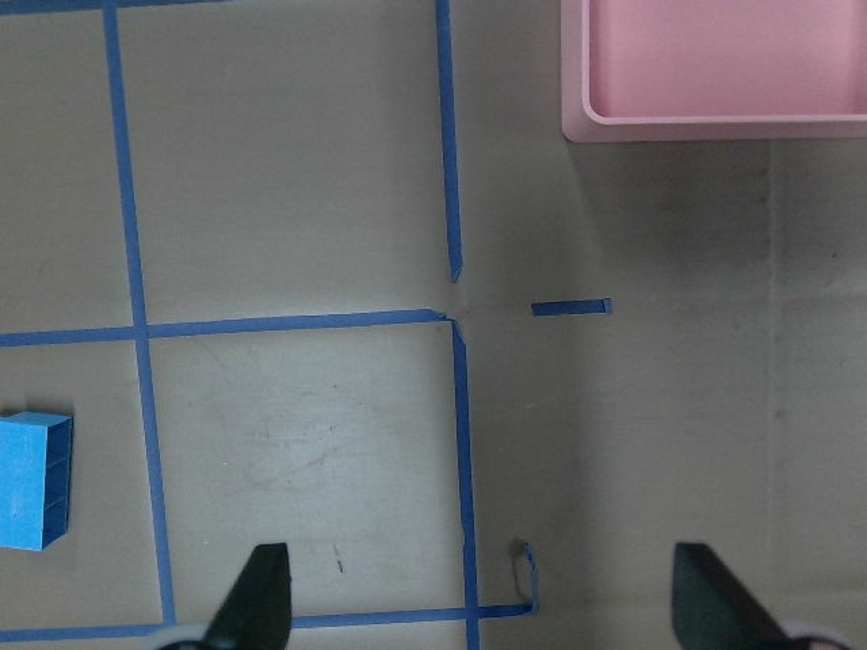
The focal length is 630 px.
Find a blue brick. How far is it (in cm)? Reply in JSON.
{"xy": [34, 481], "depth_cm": 45.3}
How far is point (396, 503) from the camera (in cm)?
48.9
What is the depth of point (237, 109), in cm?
45.9
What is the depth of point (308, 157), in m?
0.462
